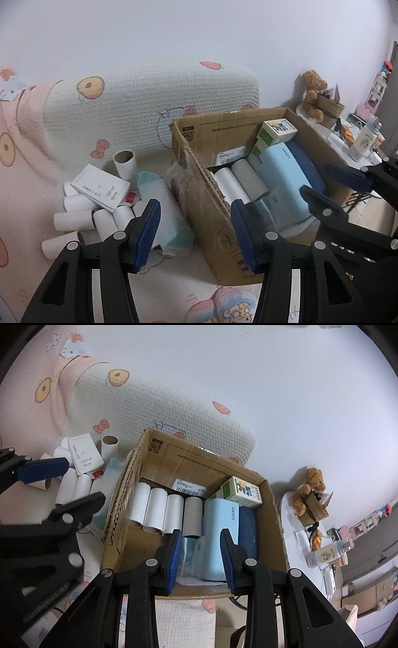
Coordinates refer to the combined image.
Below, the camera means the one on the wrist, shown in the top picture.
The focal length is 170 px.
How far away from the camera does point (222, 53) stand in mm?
421

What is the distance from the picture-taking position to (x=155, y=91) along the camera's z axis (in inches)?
11.86

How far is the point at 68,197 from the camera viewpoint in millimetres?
287

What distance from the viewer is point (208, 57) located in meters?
0.42

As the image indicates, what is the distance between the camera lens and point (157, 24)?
29.5 cm

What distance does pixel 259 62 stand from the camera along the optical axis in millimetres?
492

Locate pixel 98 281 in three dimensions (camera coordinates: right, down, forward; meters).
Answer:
(-0.193, 0.232, 0.220)

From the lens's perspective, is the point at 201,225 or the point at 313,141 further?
the point at 313,141

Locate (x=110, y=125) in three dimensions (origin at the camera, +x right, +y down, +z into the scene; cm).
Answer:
(-18.0, -7.3, 30.7)

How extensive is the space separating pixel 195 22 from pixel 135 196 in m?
0.45

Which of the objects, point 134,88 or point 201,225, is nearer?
point 201,225

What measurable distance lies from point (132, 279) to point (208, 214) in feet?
0.70

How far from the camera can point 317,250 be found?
0.201 feet

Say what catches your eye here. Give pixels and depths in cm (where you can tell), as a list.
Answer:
- patterned pillow (147, 103): 31.1 cm
- white notepad (103, 187): 31.1 cm
- pink blanket (6, 169)
- pale blue tissue pack (168, 219): 26.1 cm
- cardboard box (202, 194): 19.8 cm

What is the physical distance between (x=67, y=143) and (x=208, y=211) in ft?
1.04

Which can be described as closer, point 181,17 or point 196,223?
point 196,223

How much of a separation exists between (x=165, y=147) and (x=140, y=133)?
82 millimetres

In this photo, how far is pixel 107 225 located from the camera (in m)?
0.27
